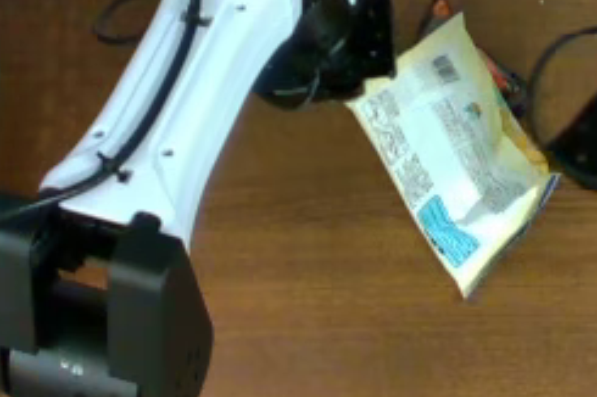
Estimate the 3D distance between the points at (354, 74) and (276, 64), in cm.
5.7
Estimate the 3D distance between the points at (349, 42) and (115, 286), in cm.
31.0
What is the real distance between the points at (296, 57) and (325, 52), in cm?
2.0
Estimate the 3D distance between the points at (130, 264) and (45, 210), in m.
0.05
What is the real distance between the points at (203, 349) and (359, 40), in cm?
28.6
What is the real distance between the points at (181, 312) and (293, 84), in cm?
28.9
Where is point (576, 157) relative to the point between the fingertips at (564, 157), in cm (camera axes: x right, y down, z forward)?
0.9, 0.0, 0.2
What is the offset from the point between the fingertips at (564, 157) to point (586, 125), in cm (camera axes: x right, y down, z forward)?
1.0, -2.2, -5.0
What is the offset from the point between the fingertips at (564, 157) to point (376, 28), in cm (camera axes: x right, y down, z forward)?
-13.6, -9.0, -5.5
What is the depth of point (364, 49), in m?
0.77
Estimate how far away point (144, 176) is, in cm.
50.7
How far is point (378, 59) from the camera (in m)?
0.77
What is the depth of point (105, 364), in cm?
52.0
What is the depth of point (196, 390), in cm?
56.1
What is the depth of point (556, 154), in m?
0.82
